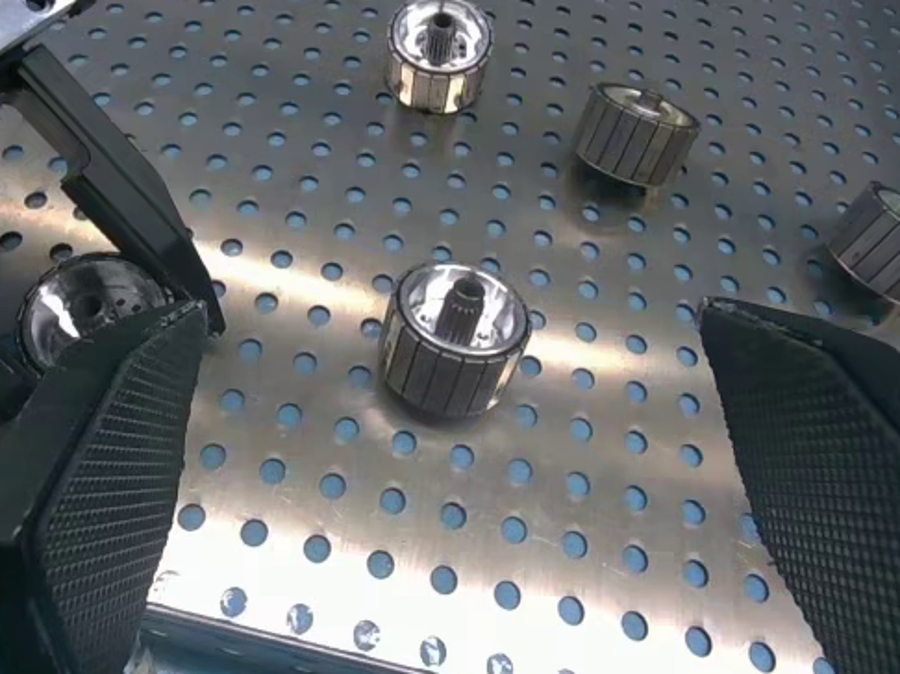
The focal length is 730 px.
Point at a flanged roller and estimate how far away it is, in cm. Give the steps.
Position in the image: (634, 134)
Edges: (584, 110), (683, 159)
Span in pixels = √((683 − 584)² + (159 − 110)²) = 110 px
Physical span ≈ 3.7 cm
Distance = focal length × physical span ÷ span in pixels = 730 × 3.7 ÷ 110 = 24.6 cm
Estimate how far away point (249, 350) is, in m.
0.205
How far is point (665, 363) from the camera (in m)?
0.223
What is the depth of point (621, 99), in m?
0.250
